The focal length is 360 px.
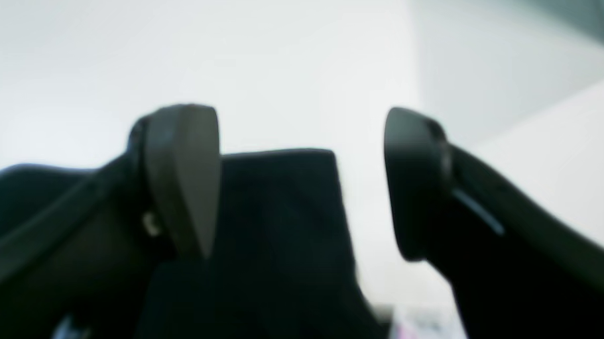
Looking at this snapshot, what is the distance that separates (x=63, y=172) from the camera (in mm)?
184

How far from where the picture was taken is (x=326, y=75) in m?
0.214

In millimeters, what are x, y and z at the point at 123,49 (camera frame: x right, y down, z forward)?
(-108, -72, 217)

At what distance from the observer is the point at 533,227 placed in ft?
0.207

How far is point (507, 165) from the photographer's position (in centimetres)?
19.4

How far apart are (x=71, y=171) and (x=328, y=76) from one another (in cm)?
14.7

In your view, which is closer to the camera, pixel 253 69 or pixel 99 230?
pixel 99 230

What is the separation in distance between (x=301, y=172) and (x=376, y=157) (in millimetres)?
41

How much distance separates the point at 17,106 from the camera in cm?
20.0

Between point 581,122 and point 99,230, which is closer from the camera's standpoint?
point 99,230

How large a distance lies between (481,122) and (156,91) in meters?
0.185

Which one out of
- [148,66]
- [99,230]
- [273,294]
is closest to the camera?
[99,230]

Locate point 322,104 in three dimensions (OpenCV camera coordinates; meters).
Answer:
(0.012, -0.037, 0.206)

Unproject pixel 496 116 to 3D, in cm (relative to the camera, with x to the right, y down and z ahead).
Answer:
(11.0, -3.0, 20.5)

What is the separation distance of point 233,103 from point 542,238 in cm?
17.2

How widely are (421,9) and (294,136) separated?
0.125 m

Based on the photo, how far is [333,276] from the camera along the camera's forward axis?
0.533ft

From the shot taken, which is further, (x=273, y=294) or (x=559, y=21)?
(x=559, y=21)

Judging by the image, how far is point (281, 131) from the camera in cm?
19.9

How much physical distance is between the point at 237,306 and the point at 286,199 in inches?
2.08

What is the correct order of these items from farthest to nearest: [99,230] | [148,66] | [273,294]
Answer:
[148,66] → [273,294] → [99,230]

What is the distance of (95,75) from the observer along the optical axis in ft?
0.687

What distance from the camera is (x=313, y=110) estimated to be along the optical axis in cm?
20.5
